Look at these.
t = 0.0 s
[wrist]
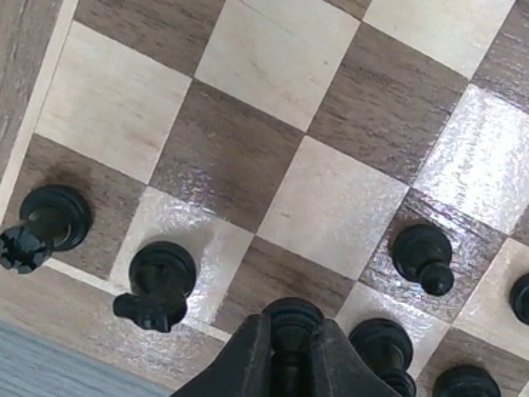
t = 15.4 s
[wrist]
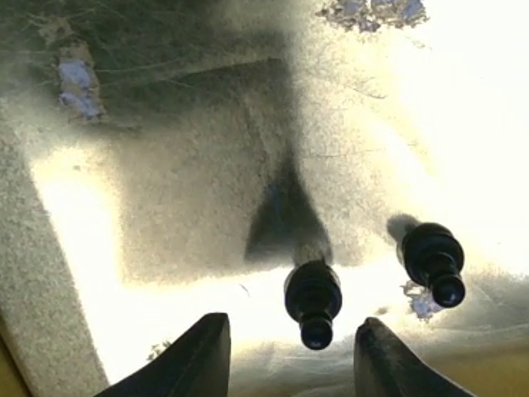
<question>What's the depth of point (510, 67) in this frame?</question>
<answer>146 millimeters.</answer>
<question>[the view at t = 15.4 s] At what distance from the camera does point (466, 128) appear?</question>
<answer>152 millimeters.</answer>
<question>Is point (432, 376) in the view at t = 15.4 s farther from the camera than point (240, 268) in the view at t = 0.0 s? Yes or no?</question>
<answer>No.</answer>
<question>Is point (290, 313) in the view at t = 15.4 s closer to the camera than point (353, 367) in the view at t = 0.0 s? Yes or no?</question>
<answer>No.</answer>
